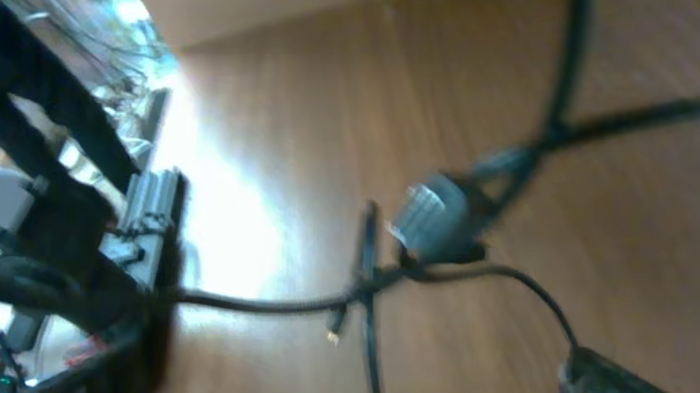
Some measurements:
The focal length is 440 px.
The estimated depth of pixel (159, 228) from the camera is 48 centimetres.
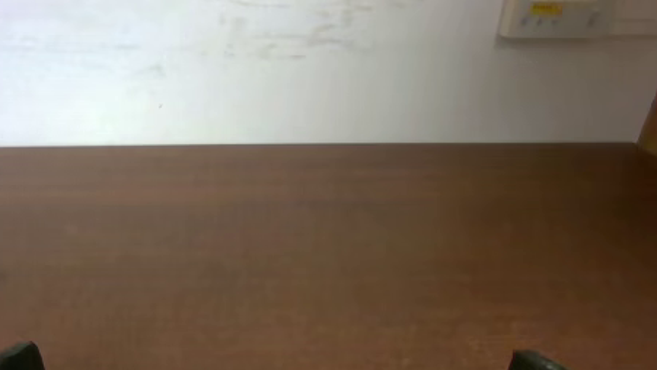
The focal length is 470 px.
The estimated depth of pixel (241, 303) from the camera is 35 centimetres.
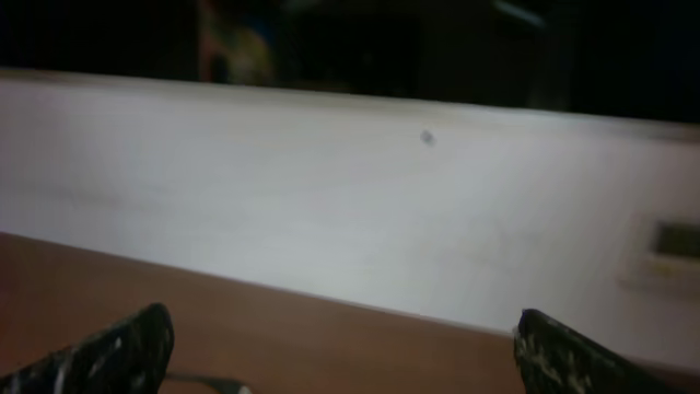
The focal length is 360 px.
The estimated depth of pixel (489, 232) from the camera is 61 centimetres.
